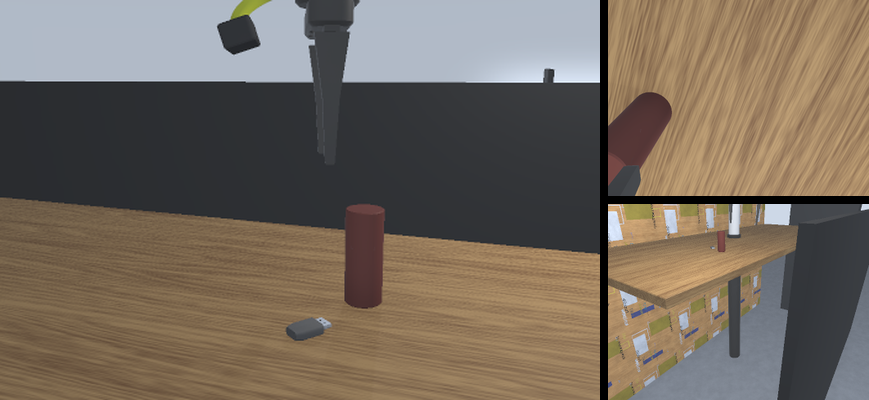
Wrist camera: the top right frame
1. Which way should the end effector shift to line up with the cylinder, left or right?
left
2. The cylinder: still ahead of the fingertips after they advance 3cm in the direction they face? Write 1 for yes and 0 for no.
1
